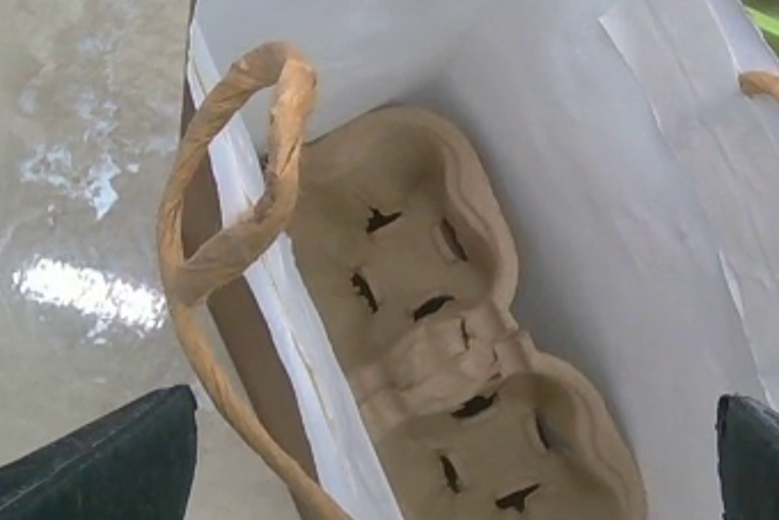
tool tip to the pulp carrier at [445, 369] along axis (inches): 4.5
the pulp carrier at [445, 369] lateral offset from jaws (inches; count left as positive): 0.5
